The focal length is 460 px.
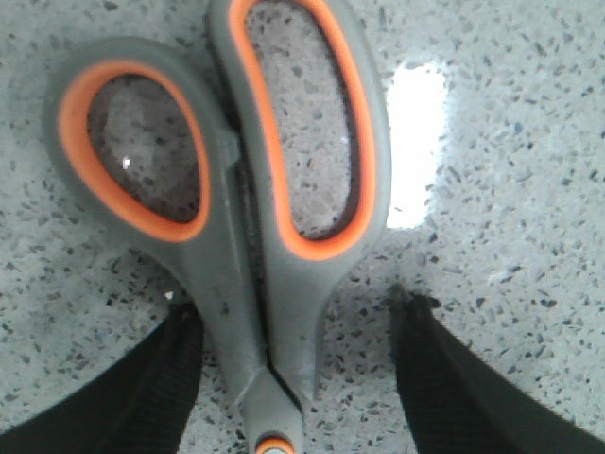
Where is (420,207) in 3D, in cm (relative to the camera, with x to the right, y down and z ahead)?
(3.0, 0.0, 11.9)

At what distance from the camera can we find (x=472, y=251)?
0.121 m

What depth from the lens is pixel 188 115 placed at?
107 millimetres

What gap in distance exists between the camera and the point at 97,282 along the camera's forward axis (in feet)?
0.400

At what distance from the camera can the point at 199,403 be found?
128mm

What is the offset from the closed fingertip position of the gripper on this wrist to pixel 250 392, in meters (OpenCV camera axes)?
(-0.013, 0.014, 0.003)

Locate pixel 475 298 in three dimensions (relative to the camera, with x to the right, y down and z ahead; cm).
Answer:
(4.5, 2.4, 12.3)

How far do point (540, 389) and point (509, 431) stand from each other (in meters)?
0.072

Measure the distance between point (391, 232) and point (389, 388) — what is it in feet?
0.142

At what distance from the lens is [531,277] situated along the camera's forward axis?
0.123 meters

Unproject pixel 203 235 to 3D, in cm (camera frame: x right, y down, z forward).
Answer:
(-2.4, 0.6, 11.1)

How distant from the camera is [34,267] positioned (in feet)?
0.397

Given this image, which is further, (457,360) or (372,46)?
(372,46)

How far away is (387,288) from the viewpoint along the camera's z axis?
123 millimetres

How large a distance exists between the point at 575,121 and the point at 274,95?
0.074 m

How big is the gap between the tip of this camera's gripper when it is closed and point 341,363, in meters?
0.017

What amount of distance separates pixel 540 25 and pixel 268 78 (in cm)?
6.6

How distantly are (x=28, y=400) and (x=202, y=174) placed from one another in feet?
0.264

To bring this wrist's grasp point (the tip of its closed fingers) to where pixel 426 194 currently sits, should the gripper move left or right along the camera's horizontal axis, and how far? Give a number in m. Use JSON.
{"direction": "right", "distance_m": 0.032}

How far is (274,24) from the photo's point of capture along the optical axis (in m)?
0.112

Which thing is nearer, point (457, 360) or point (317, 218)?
point (457, 360)

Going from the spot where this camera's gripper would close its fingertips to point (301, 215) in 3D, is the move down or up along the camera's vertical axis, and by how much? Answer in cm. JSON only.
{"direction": "up", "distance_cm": 3.1}

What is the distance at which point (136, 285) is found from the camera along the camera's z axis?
12.2cm
